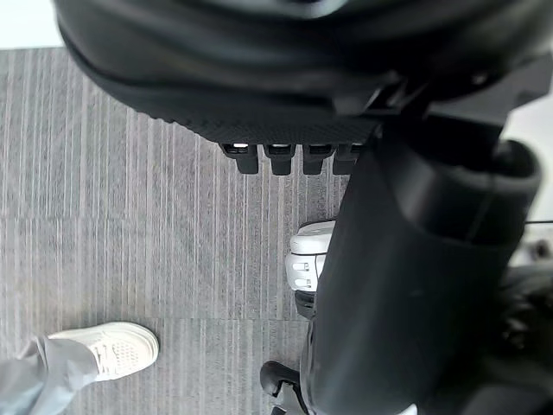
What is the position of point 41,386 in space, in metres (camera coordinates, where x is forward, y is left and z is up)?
(0.443, 0.436, -0.294)

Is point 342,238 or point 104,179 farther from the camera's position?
point 104,179

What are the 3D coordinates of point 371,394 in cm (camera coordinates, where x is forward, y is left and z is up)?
(6.7, -2.2, -4.6)

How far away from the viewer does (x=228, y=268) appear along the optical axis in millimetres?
628

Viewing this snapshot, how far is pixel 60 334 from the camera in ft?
1.96

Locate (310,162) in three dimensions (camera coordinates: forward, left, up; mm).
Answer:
(117, -10, 26)

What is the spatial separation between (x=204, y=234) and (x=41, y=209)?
0.41 metres

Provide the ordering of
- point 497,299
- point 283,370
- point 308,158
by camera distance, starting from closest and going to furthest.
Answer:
point 497,299
point 308,158
point 283,370

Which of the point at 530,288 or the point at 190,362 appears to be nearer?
the point at 530,288

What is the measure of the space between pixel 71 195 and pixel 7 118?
0.26 metres

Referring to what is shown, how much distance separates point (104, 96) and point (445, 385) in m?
0.83

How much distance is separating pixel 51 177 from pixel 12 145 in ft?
0.44

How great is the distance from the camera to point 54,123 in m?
0.63

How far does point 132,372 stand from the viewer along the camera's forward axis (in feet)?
1.95

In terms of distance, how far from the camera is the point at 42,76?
634 millimetres

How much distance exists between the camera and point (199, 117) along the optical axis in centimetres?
6.2

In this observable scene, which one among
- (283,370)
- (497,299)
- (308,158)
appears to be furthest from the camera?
(283,370)

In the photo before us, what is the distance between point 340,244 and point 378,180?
0.02 m

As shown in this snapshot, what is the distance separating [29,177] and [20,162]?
45mm

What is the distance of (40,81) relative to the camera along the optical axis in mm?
634

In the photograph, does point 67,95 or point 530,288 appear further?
point 67,95

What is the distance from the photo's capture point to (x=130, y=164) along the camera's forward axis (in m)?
0.63

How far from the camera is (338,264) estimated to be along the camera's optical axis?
6.6cm
